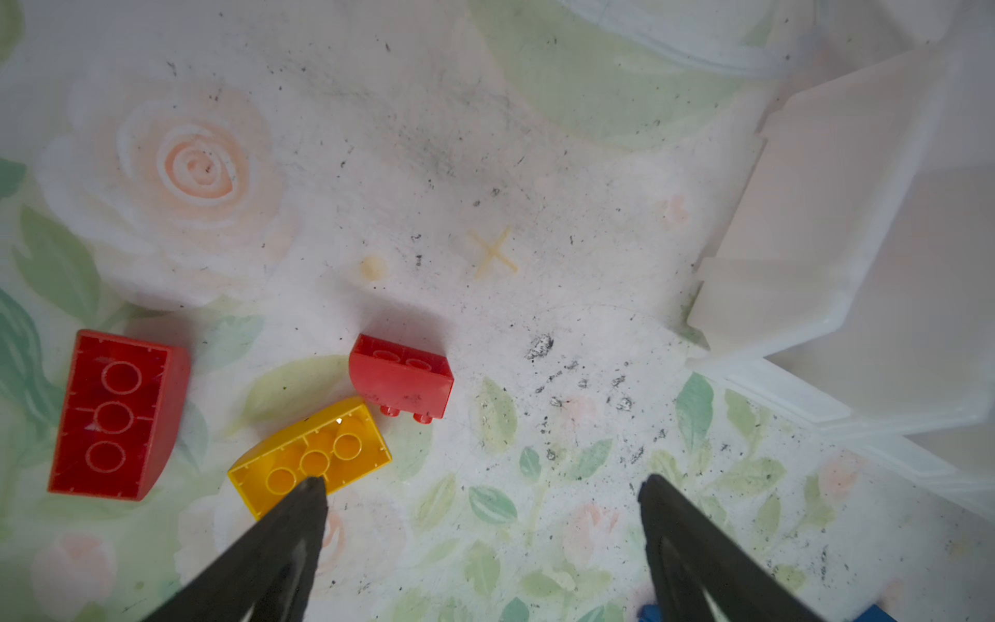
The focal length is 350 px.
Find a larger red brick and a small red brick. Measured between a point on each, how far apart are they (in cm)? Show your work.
Larger red brick: at (118, 414), depth ≈ 14.3 cm
Small red brick: at (401, 377), depth ≈ 15.5 cm
Offset across the image ≈ 11.3 cm
Depth offset = 15.5 - 14.3 = 1.2 cm
Straight-line distance = sqrt(offset across the image^2 + depth offset^2) = sqrt(11.3^2 + 1.2^2) = 11.4 cm
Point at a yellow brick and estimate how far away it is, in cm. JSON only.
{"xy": [310, 457], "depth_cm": 16.2}
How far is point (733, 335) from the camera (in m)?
0.18
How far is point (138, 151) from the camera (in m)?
0.15
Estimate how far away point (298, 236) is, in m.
0.17
